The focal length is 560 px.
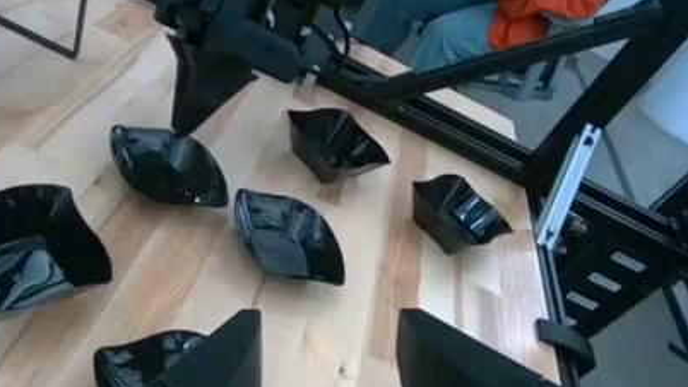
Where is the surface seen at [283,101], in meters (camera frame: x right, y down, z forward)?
(-0.070, -0.102, 0.632)

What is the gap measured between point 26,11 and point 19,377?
41.0 cm

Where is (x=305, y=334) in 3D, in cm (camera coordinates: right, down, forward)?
(-2.9, 10.3, 39.8)

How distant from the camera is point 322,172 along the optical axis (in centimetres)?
54.3

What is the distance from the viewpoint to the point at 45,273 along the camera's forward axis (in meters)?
0.331

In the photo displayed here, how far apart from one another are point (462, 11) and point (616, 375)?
4.645ft

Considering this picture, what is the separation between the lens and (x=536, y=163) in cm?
72.2

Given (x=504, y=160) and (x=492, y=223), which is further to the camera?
(x=504, y=160)

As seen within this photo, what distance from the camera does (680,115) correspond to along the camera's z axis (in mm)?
3749

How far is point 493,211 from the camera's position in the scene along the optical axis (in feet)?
1.897

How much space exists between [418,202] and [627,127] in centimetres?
371.2

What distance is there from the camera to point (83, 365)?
0.302 meters

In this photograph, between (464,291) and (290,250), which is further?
(464,291)

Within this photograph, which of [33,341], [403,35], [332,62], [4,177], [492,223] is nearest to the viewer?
[33,341]

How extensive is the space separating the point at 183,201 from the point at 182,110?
0.077 meters

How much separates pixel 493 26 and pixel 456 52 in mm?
149

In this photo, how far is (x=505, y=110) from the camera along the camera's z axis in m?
2.270

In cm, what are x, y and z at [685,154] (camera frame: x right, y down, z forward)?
(208.6, -22.4, 367.7)

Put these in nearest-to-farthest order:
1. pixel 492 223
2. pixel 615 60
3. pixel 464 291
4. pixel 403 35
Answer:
1. pixel 464 291
2. pixel 492 223
3. pixel 615 60
4. pixel 403 35

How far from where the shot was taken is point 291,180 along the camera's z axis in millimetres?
529

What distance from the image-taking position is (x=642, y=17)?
615 millimetres

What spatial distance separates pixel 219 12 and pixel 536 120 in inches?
81.27

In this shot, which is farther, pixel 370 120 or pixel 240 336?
pixel 370 120
